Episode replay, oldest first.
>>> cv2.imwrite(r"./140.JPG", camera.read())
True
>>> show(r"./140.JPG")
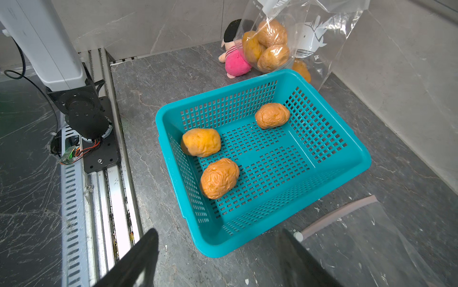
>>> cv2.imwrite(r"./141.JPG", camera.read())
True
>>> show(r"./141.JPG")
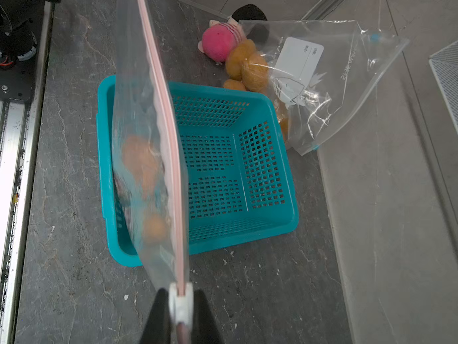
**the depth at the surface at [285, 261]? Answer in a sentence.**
From where the picture was taken, the surface at [285, 261] is about 0.557 m away.

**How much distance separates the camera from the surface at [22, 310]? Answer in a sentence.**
Along the camera's viewing axis, the surface at [22, 310] is 0.262 m out.

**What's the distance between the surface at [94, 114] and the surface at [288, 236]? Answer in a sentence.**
In the real scene, the surface at [94, 114] and the surface at [288, 236] are separated by 0.502 m, point to point.

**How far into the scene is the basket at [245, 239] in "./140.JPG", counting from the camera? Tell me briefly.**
The basket at [245, 239] in "./140.JPG" sits 0.222 m from the camera.

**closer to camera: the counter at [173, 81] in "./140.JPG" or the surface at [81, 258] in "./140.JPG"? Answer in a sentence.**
Between the counter at [173, 81] in "./140.JPG" and the surface at [81, 258] in "./140.JPG", the lens is nearest to the surface at [81, 258] in "./140.JPG".

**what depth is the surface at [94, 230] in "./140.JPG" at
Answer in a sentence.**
As far as I can tell, the surface at [94, 230] in "./140.JPG" is 0.307 m from the camera.

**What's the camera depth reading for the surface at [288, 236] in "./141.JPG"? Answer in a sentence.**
From the lens, the surface at [288, 236] in "./141.JPG" is about 0.579 m away.

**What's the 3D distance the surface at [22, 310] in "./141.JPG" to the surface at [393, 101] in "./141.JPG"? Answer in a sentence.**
The distance of the surface at [22, 310] in "./141.JPG" from the surface at [393, 101] in "./141.JPG" is about 0.825 m.

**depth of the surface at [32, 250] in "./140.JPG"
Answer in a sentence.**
The surface at [32, 250] in "./140.JPG" lies at roughly 0.282 m from the camera.

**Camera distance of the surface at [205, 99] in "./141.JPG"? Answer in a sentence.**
The surface at [205, 99] in "./141.JPG" appears at a camera distance of 0.420 m.

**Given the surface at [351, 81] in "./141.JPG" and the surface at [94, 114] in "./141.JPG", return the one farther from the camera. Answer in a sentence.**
Of the surface at [351, 81] in "./141.JPG" and the surface at [94, 114] in "./141.JPG", the more distant from the viewpoint is the surface at [351, 81] in "./141.JPG".

